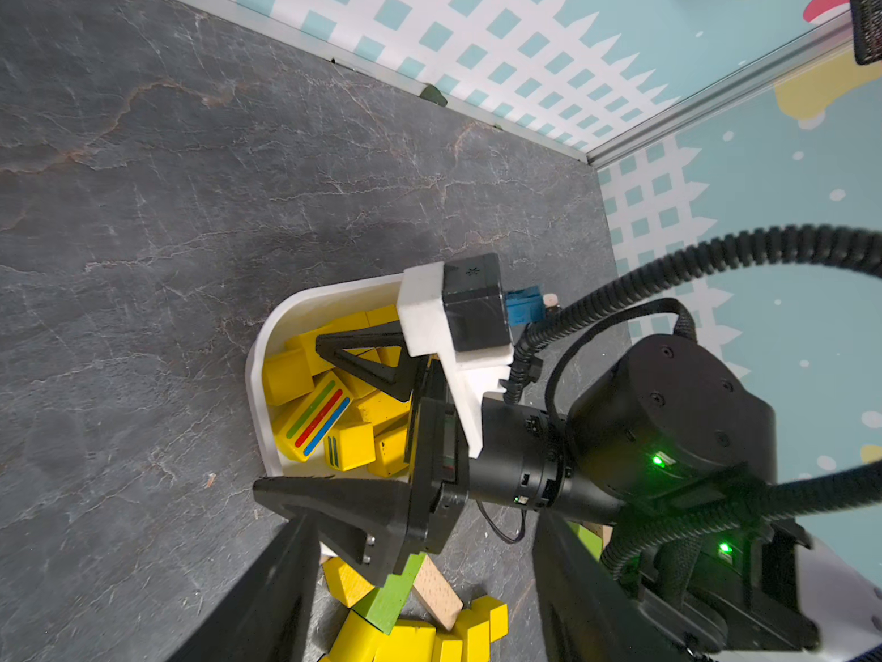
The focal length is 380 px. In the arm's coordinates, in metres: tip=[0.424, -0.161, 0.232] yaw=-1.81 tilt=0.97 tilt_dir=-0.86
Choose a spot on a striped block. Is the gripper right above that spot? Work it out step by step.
Striped block: at (310, 416)
Spot straight below the gripper: (216, 474)
Gap right in the image ≈ 0.048 m
Gap up in the image ≈ 0.036 m
Image right, in the arm's axes = (cos(yaw), sin(yaw)) = (cos(-1.81), sin(-1.81)) = (-0.237, -0.972)
Image up, in the arm's axes = (-sin(yaw), cos(yaw)) = (0.972, -0.237)
Move = gap right × image right + gap up × image up = 0.048 × (-0.237, -0.972) + 0.036 × (0.972, -0.237) = (0.024, -0.055) m
Goal = tip + move = (0.424, -0.161) + (0.024, -0.055) = (0.448, -0.216) m
Length of the move = √(0.024² + (-0.055)²) = 0.060 m
Lined up (within 0.02 m)? 0.060 ≥ 0.02, so no
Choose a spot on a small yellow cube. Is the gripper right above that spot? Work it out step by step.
Small yellow cube: at (491, 607)
Spot straight below the gripper: (216, 474)
Gap right in the image ≈ 0.251 m
Gap up in the image ≈ -0.126 m
Image right, in the arm's axes = (cos(yaw), sin(yaw)) = (cos(-1.81), sin(-1.81)) = (-0.237, -0.972)
Image up, in the arm's axes = (-sin(yaw), cos(yaw)) = (0.972, -0.237)
Move = gap right × image right + gap up × image up = 0.251 × (-0.237, -0.972) + (-0.126) × (0.972, -0.237) = (-0.182, -0.214) m
Goal = tip + move = (0.424, -0.161) + (-0.182, -0.214) = (0.242, -0.375) m
Length of the move = √((-0.182)² + (-0.214)²) = 0.281 m
Lined up (within 0.02 m)? 0.281 ≥ 0.02, so no
